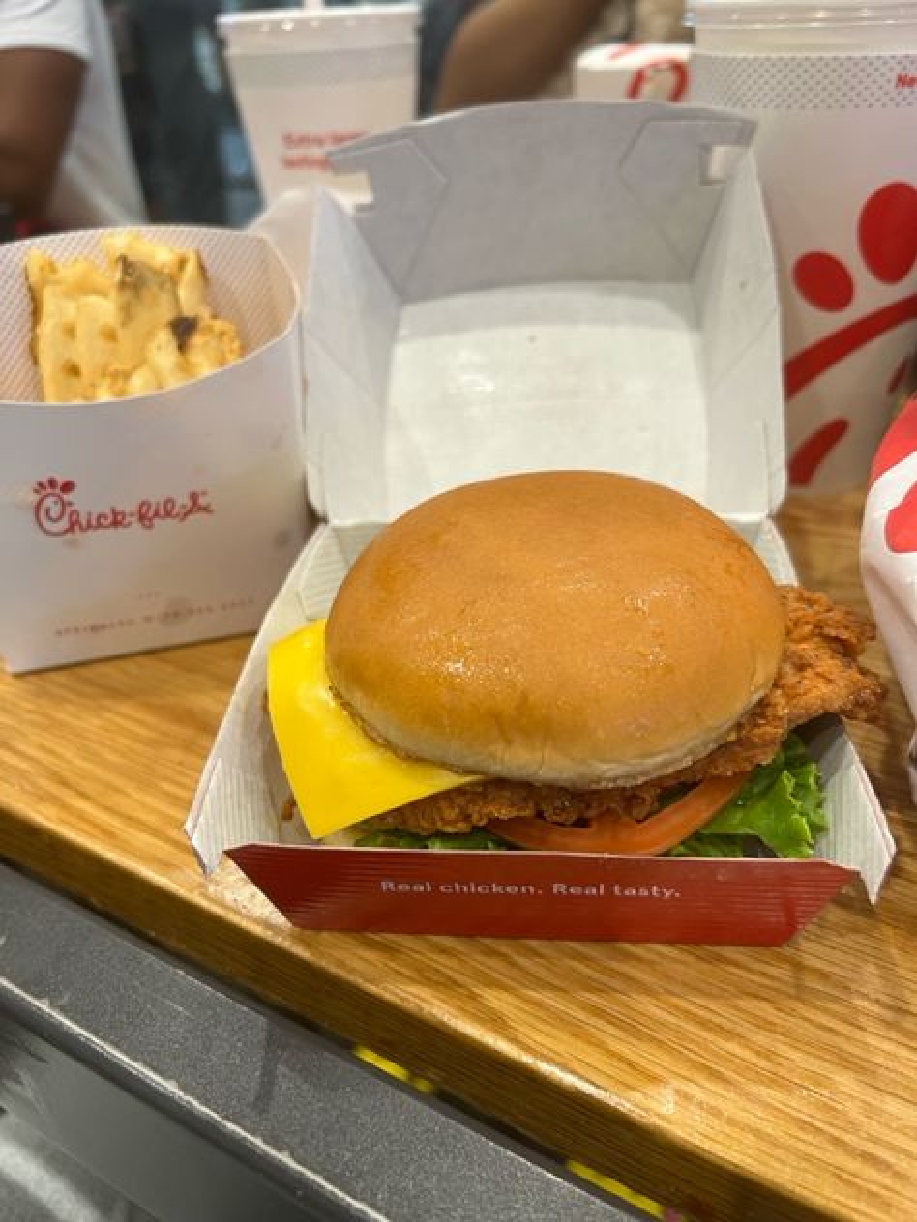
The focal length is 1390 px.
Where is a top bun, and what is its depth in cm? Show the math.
Pixel: (556, 631)
Edges: (327, 635), (780, 623)
Size in the image = √((780 - 327)² + (635 - 623)²) = 453 px
True size ≈ 9.6 cm
Distance = focal length · true size / size in the image = 1390 · 9.6 / 453 = 29.5 cm
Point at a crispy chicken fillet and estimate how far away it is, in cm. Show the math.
Pixel: (743, 749)
Edges: (364, 826), (871, 637)
Size in the image = √((871 - 364)² + (826 - 637)²) = 541 px
True size ≈ 11.9 cm
Distance = focal length · true size / size in the image = 1390 · 11.9 / 541 = 30.6 cm
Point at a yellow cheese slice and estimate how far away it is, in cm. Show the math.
Pixel: (335, 745)
Edges: (269, 654), (384, 811)
Size in the image = √((384 - 269)² + (811 - 654)²) = 195 px
True size ≈ 4.3 cm
Distance = focal length · true size / size in the image = 1390 · 4.3 / 195 = 30.7 cm
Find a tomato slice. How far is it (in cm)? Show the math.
Pixel: (627, 828)
Edges: (488, 830), (749, 776)
Size in the image = √((749 - 488)² + (830 - 776)²) = 267 px
True size ≈ 5.9 cm
Distance = focal length · true size / size in the image = 1390 · 5.9 / 267 = 30.7 cm
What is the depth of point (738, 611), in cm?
29.9
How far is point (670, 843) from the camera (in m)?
0.304
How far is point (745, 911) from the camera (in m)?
0.288
